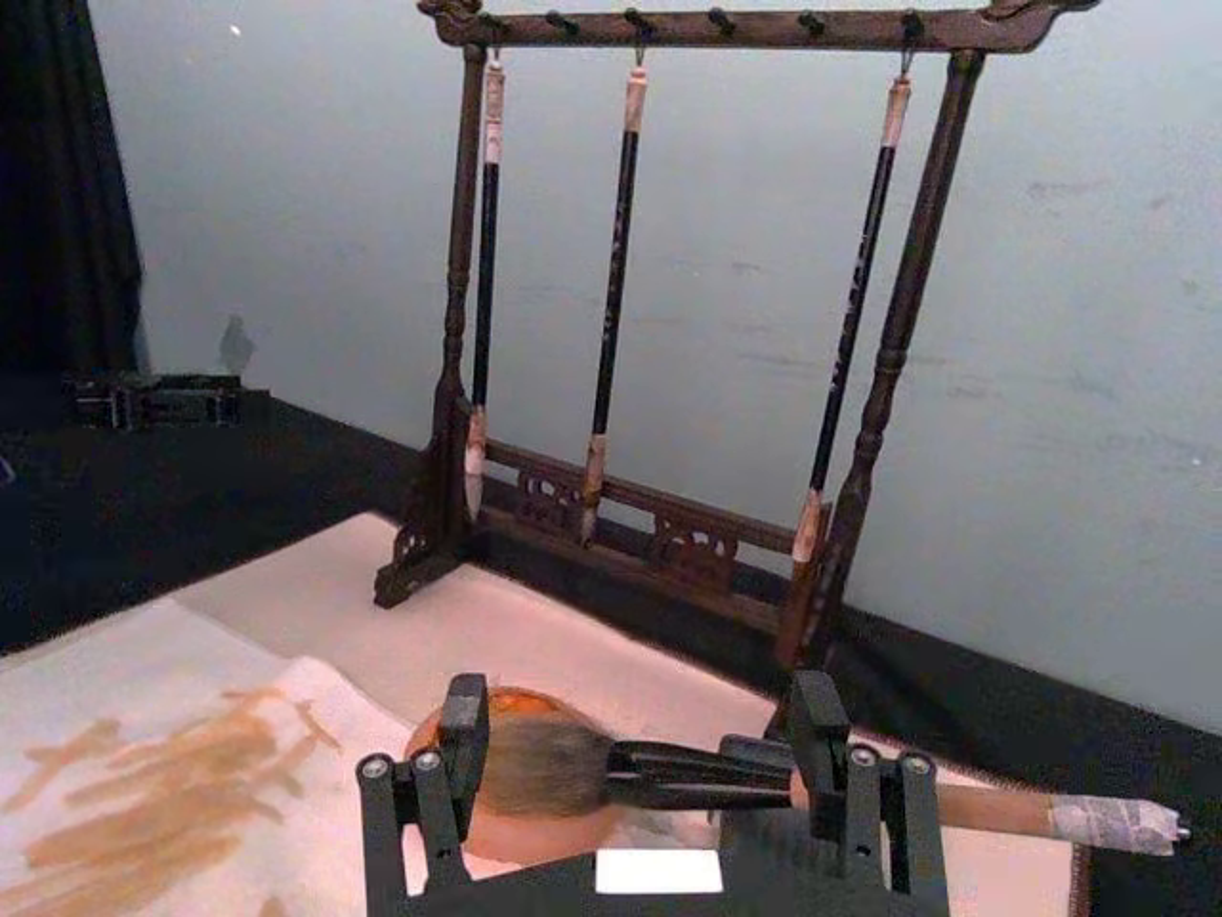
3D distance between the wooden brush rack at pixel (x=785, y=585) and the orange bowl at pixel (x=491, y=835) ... 0.311 metres.
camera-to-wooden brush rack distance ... 0.550 metres.
